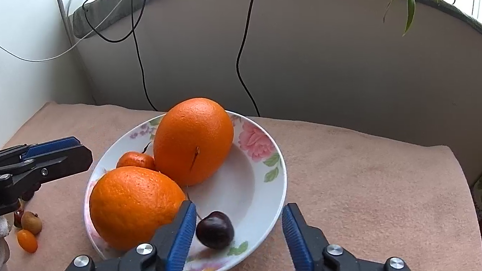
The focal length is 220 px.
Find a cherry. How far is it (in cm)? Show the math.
Pixel: (216, 230)
Endpoints: (200, 243), (231, 221)
Size in pixels = √((231 − 200)² + (243 − 221)²) = 38 px
Physical size ≈ 2.5 cm
Depth = focal length × physical size / size in pixels = 220 × 2.5 / 38 = 14.5 cm
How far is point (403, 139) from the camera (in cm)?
36.5
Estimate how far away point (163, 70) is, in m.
0.410
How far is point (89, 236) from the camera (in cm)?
13.6
